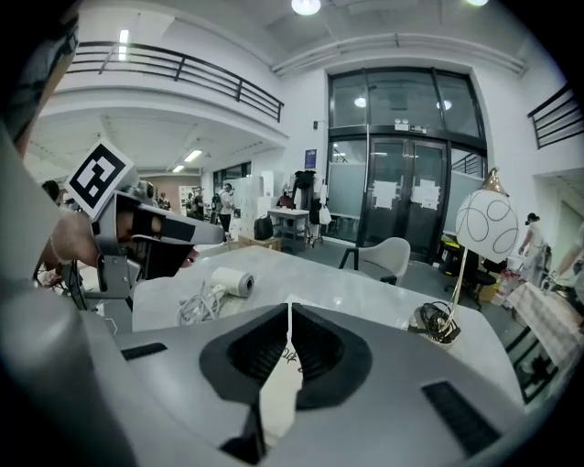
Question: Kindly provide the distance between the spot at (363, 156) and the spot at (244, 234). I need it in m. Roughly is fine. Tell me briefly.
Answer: About 3.0 metres apart.

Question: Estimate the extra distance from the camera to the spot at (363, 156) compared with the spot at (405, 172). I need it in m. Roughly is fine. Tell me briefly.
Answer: Roughly 0.4 metres.

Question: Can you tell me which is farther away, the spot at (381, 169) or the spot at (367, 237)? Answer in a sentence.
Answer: I'd go with the spot at (367, 237).

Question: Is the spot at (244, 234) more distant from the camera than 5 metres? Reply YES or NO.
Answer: NO

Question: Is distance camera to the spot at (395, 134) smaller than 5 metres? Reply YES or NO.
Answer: YES

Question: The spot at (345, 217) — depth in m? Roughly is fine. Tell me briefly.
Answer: 3.1 metres, roughly.

